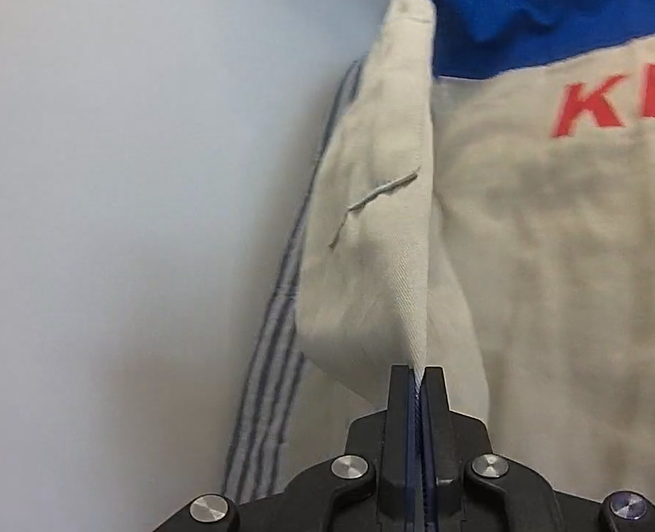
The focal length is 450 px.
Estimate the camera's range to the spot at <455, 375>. 177mm
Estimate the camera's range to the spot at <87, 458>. 397mm
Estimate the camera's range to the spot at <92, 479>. 397mm
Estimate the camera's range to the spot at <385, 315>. 131mm
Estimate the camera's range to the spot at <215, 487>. 489mm
